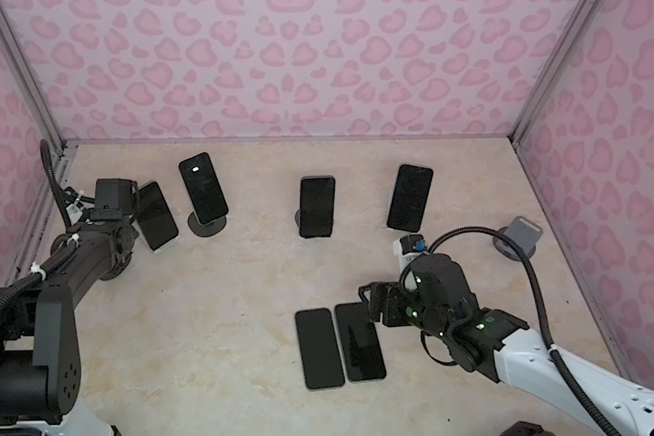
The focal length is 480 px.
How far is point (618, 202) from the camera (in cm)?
95.3
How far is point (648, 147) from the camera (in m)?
0.88
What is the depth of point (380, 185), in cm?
114.6
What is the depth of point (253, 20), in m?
1.01
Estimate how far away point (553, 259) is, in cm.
102.4
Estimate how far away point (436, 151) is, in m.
1.22
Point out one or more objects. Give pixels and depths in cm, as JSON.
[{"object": "silver smartphone on round stand", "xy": [198, 174], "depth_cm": 97.4}, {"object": "blue-edged smartphone", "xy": [317, 193], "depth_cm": 97.6}, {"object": "dark round stand", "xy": [209, 230], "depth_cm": 104.4}]
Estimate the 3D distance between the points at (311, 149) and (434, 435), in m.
0.67
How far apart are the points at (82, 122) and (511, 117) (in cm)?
109.0
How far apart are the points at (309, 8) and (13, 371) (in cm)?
82.9
